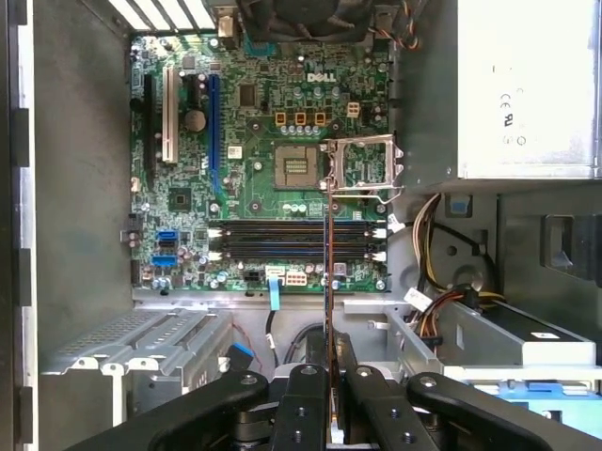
Operator: Where is the processor chip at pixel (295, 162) located with respect to the camera? Answer as x, y, z in cm, with axes x right, y down, z forward.
Robot: (-0.6, -6.4, 34.8)
